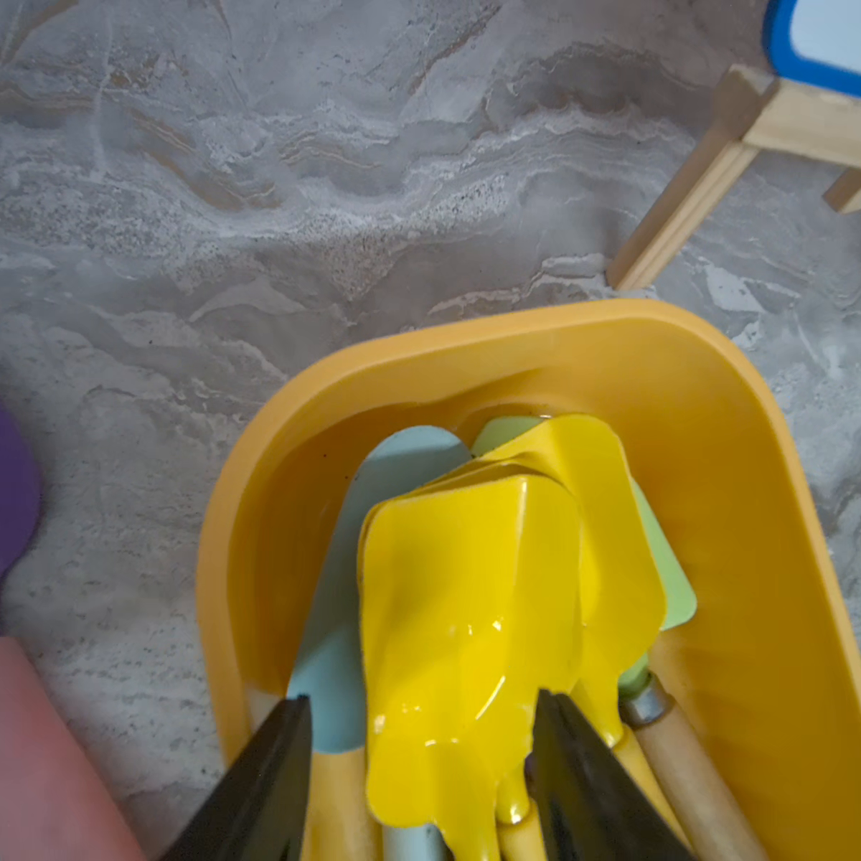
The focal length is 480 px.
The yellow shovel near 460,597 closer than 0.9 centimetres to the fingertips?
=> Nope
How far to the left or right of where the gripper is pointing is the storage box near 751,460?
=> Right: 10.2 centimetres
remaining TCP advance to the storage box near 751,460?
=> Approximately 6.8 centimetres
